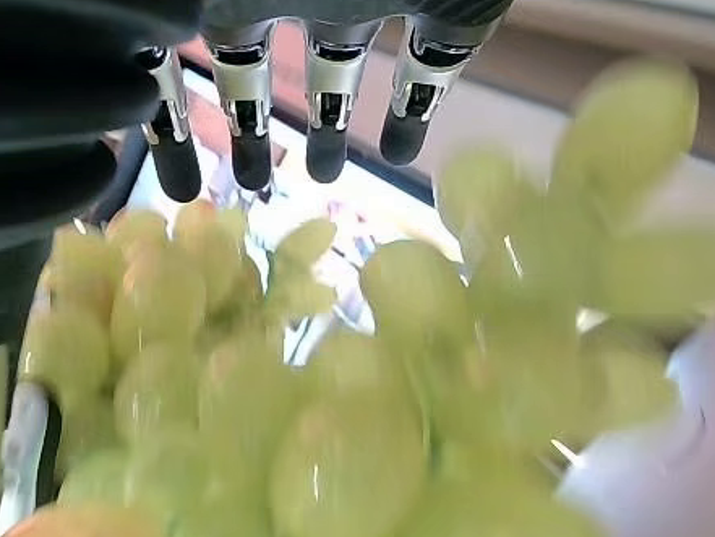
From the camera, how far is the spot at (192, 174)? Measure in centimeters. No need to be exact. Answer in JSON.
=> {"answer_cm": 16}
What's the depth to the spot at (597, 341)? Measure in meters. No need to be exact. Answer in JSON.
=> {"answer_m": 0.09}
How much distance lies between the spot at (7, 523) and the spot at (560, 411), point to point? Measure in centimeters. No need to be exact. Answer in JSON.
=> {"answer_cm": 8}
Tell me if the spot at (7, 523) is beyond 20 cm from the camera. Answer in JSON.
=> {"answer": false}
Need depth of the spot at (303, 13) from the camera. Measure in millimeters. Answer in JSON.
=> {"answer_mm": 80}
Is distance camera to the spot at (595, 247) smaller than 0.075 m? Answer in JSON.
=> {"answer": false}
